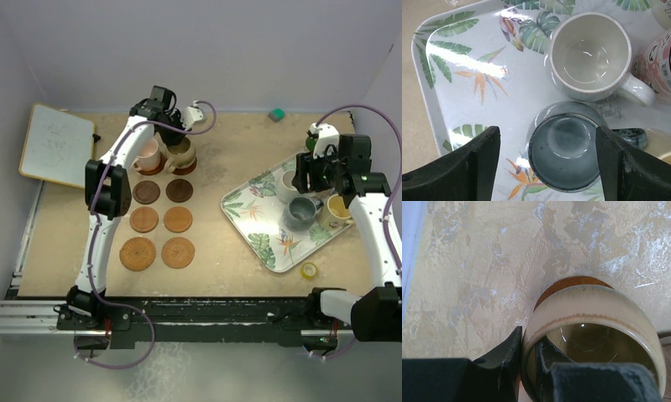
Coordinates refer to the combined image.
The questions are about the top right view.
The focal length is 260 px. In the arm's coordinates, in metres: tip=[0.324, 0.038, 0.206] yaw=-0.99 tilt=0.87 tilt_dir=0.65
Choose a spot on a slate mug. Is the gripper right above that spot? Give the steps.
Slate mug: at (564, 152)
Going straight down, the gripper lands at: (556, 116)
Error right in the image ≈ 0.007 m
Error up in the image ≈ -0.053 m
Image right, in the arm's axes = (cos(yaw), sin(yaw)) = (cos(-0.99), sin(-0.99)) = (0.549, -0.836)
Image up, in the arm's axes = (-sin(yaw), cos(yaw)) = (0.836, 0.549)
Move = error right × image right + error up × image up = 0.007 × (0.549, -0.836) + (-0.053) × (0.836, 0.549) = (-0.040, -0.035) m
Target = tip + move = (0.324, 0.038) + (-0.040, -0.035) = (0.284, 0.003) m
Length of the move = √((-0.040)² + (-0.035)²) = 0.053 m
Lined up (within 0.02 m)? 0.053 ≥ 0.02, so no
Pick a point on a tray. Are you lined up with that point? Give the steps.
Tray: at (454, 74)
Going straight down, the gripper lands at: (556, 116)
Error right in the image ≈ -0.142 m
Error up in the image ≈ 0.050 m
Image right, in the arm's axes = (cos(yaw), sin(yaw)) = (cos(-0.99), sin(-0.99)) = (0.549, -0.836)
Image up, in the arm's axes = (-sin(yaw), cos(yaw)) = (0.836, 0.549)
Move = error right × image right + error up × image up = -0.142 × (0.549, -0.836) + 0.050 × (0.836, 0.549) = (-0.036, 0.146) m
Target = tip + move = (0.324, 0.038) + (-0.036, 0.146) = (0.288, 0.184) m
Length of the move = √((-0.036)² + 0.146²) = 0.150 m
Lined up (within 0.02 m)? 0.150 ≥ 0.02, so no
